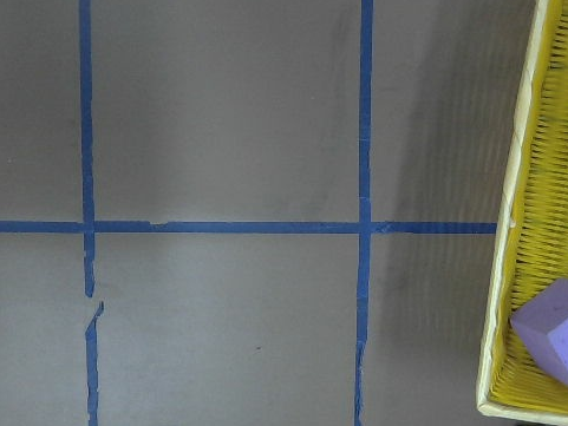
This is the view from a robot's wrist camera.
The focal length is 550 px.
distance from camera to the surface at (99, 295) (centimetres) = 49.3
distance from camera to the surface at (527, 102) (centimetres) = 40.1
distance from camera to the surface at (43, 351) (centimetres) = 49.8
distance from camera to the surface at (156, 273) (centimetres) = 49.0
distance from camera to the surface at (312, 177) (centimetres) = 47.9
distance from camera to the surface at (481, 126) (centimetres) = 47.0
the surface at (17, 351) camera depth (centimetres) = 49.9
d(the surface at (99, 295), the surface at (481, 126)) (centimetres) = 36.6
